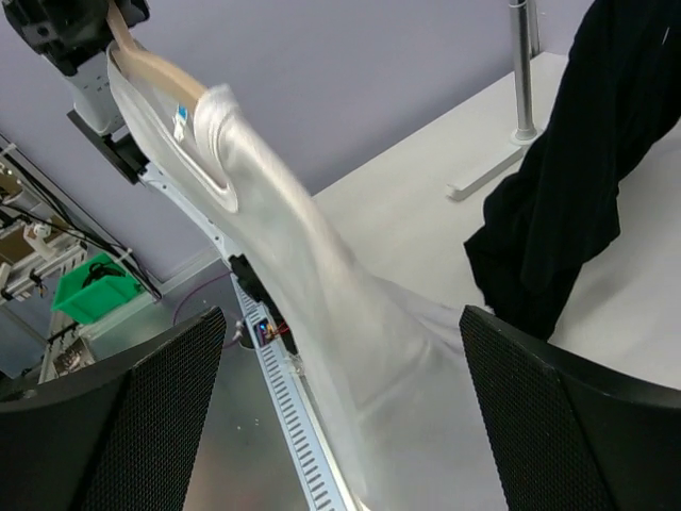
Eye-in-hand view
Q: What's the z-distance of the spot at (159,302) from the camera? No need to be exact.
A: 89 cm
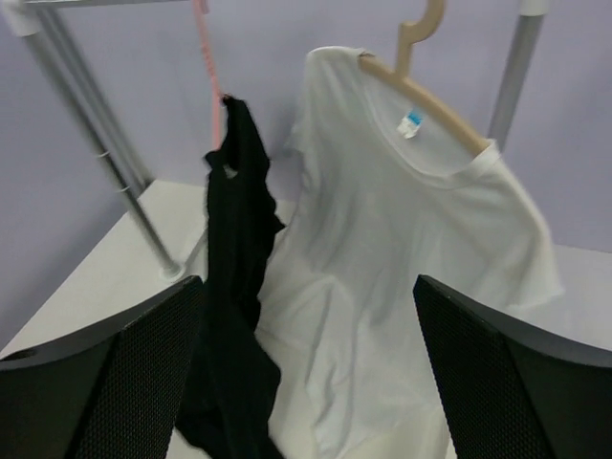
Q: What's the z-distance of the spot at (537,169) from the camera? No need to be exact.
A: 63 cm
